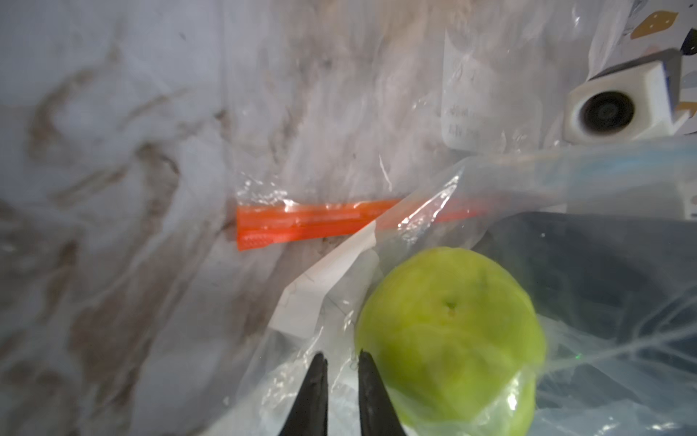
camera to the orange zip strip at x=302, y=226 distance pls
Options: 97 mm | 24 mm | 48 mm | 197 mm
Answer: 97 mm
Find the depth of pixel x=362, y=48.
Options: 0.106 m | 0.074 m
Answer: 0.106 m
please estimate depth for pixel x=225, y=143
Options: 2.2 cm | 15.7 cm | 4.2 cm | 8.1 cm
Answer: 8.1 cm
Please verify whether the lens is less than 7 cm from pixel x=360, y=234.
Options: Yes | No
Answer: No
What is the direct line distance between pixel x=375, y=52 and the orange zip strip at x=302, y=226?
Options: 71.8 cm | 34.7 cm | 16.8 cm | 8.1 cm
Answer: 8.1 cm
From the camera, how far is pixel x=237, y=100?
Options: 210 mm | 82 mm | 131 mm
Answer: 82 mm
